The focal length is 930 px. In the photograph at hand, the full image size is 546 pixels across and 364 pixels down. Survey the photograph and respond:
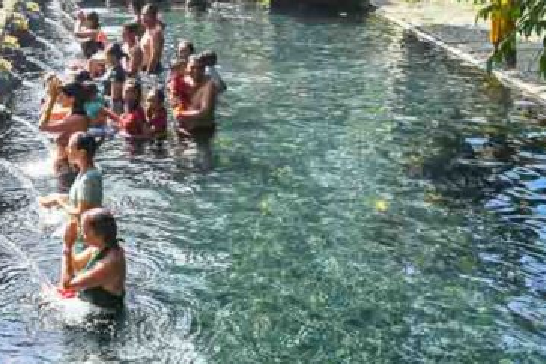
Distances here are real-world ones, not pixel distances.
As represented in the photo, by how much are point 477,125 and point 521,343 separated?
6781 millimetres

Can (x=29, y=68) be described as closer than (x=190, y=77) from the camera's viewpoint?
No

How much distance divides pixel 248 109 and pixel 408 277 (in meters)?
6.85

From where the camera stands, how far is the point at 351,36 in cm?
2226

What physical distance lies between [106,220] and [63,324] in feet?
3.94

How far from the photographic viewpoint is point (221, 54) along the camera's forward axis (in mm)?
20557

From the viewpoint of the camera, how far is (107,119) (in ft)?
47.4

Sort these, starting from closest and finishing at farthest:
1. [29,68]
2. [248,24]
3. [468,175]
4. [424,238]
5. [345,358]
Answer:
[345,358]
[424,238]
[468,175]
[29,68]
[248,24]

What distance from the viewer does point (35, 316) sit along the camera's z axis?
8902 millimetres

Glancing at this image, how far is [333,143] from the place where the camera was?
46.8ft

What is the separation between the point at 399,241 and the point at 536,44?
1049 centimetres

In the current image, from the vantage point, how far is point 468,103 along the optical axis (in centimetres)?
1635

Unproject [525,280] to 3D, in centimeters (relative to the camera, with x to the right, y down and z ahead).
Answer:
(256, 100, 999)

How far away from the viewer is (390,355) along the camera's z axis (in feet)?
28.0

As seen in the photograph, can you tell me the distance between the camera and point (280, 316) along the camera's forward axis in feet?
29.9

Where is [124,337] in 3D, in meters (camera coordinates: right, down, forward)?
(-1.38, 1.45, 8.64)

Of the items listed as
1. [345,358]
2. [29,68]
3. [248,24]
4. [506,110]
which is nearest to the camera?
[345,358]

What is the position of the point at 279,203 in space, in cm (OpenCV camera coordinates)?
(7, 27, 1192)

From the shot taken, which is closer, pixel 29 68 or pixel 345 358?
pixel 345 358

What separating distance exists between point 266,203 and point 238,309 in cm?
286

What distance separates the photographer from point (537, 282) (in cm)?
997

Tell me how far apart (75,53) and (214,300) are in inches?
497

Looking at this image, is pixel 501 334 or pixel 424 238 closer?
pixel 501 334
